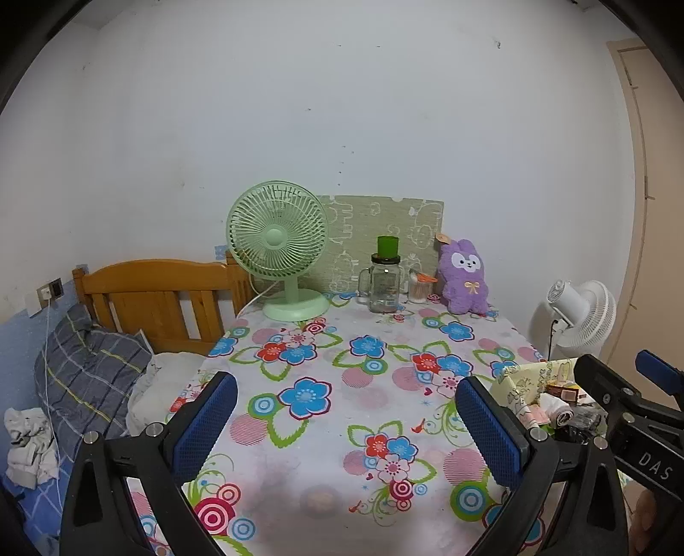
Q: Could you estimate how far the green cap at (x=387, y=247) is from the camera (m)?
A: Around 0.609 m.
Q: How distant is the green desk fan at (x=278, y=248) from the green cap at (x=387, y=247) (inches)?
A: Around 10.1 in.
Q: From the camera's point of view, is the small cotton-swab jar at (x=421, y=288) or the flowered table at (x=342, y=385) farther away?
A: The small cotton-swab jar.
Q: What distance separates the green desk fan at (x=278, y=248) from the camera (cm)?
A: Around 50.6 cm.
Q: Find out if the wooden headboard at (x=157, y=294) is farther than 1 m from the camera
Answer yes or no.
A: No.
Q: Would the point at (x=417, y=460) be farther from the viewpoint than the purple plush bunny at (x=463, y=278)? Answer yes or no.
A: No.
